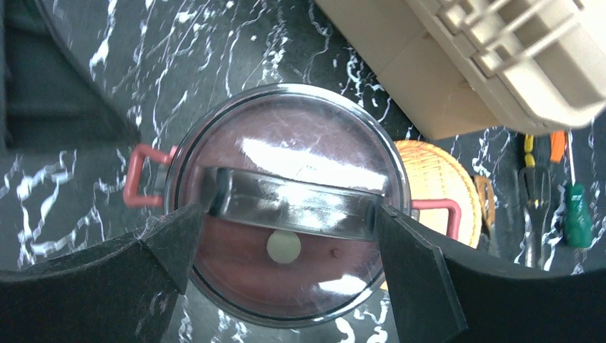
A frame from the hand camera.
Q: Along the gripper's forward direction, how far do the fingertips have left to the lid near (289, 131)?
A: 2.3 in.
